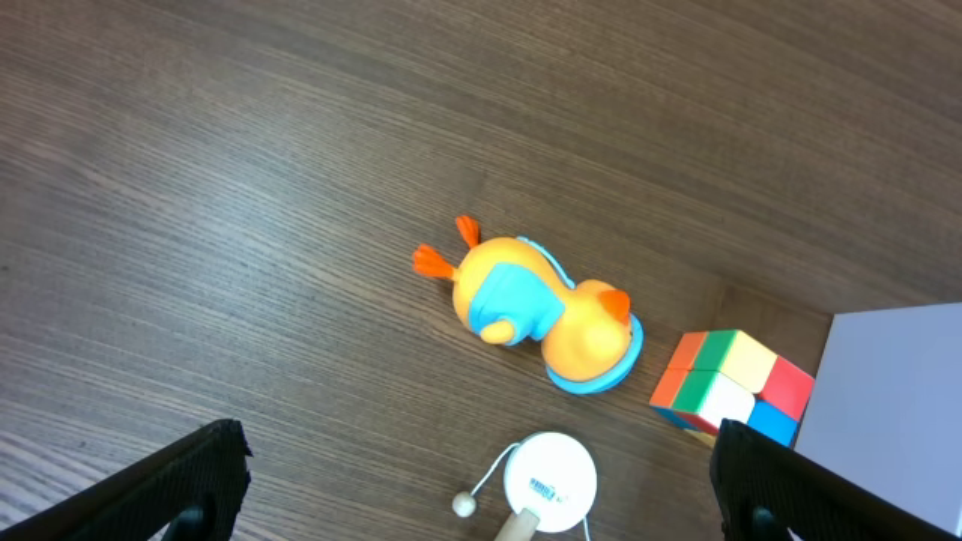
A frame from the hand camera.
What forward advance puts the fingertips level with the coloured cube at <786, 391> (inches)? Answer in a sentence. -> In the gripper's forward direction, the gap from the tips to the coloured cube at <786, 391> measures 5 in.
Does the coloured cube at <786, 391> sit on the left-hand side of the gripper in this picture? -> no
